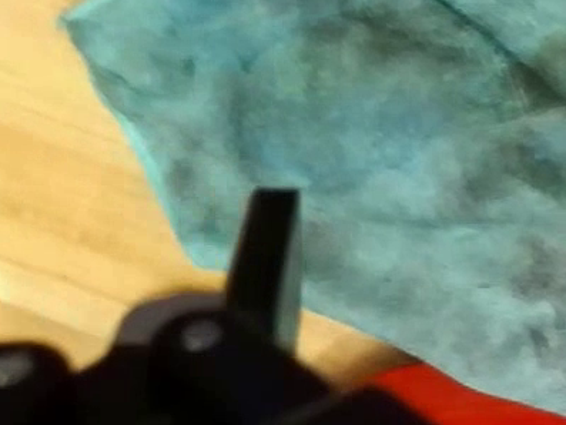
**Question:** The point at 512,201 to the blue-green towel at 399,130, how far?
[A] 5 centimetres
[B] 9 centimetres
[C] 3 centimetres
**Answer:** A

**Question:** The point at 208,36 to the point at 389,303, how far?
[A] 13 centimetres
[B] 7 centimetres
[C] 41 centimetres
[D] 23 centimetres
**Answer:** A

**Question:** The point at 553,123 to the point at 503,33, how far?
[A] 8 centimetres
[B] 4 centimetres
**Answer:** B

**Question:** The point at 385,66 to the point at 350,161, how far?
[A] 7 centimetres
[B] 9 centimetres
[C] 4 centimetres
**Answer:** C

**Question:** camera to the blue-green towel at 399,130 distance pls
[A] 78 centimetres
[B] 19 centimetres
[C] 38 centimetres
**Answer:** C

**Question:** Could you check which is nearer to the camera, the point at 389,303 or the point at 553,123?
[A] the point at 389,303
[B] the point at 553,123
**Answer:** B

